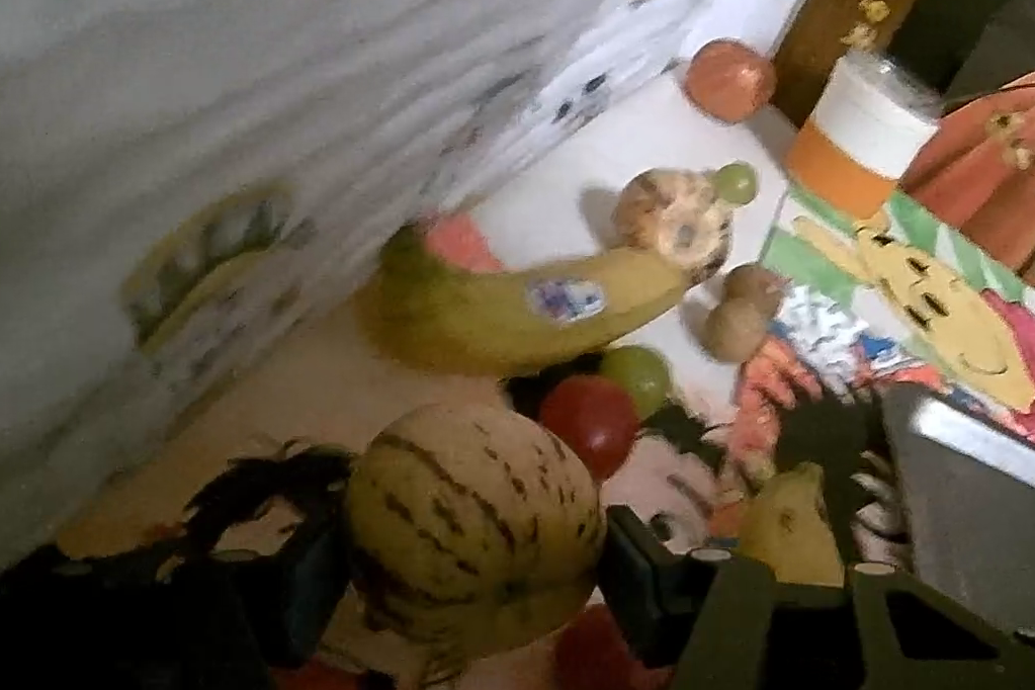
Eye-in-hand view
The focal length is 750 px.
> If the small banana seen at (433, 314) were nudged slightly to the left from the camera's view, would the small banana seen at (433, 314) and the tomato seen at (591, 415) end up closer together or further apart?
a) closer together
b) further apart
b)
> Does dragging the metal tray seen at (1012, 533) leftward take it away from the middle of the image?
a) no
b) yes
a)
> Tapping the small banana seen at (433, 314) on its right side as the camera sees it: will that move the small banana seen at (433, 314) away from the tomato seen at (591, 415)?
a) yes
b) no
a)
